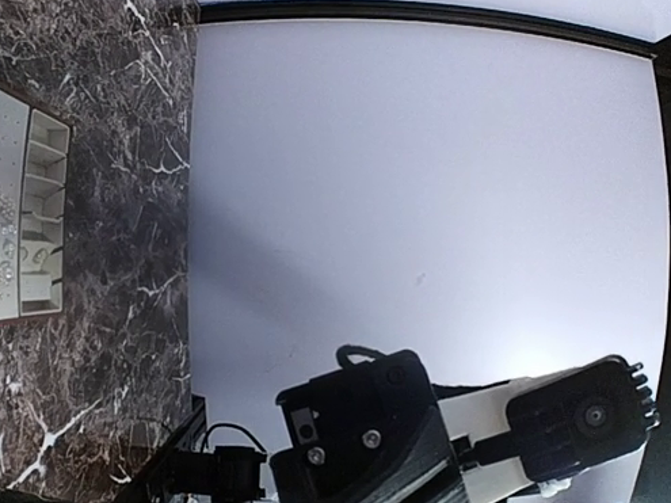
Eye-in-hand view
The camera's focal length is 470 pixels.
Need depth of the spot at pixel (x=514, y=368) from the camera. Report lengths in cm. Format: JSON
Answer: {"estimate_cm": 79.7}
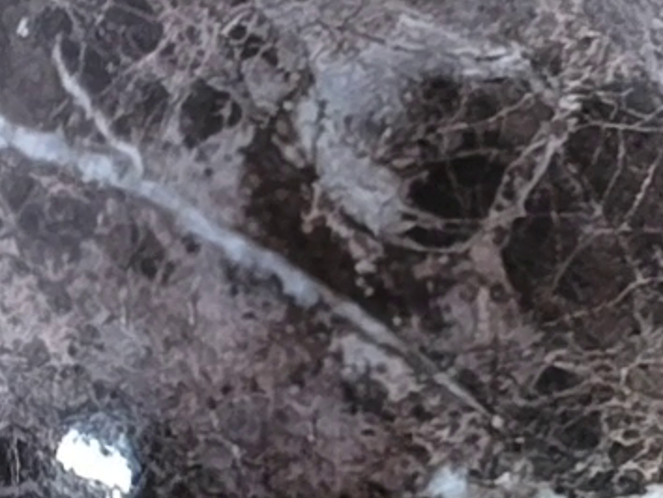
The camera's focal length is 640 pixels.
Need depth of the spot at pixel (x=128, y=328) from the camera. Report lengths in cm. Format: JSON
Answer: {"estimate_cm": 9.8}
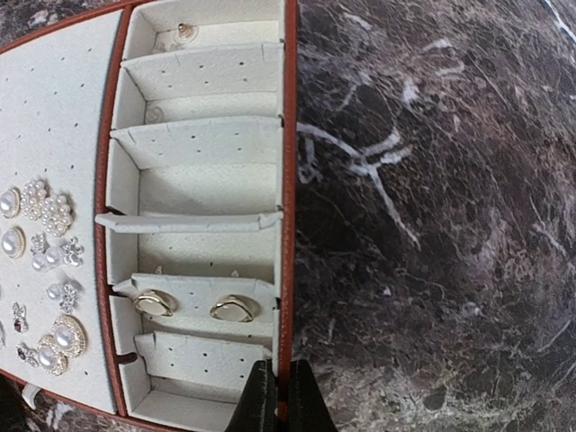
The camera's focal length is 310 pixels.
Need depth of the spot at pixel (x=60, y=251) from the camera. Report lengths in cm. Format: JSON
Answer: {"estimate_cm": 8.5}
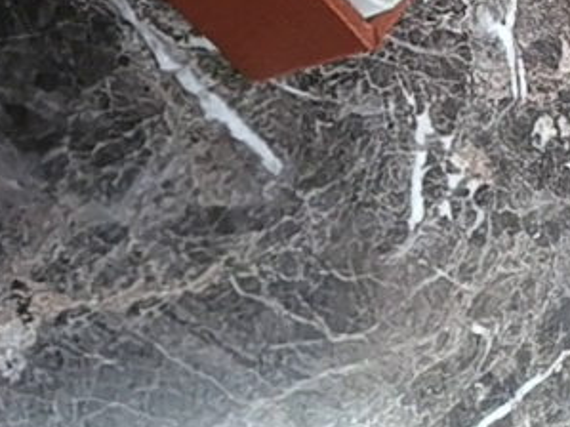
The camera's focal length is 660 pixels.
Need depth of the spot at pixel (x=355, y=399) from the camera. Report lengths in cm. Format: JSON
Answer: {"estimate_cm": 20.9}
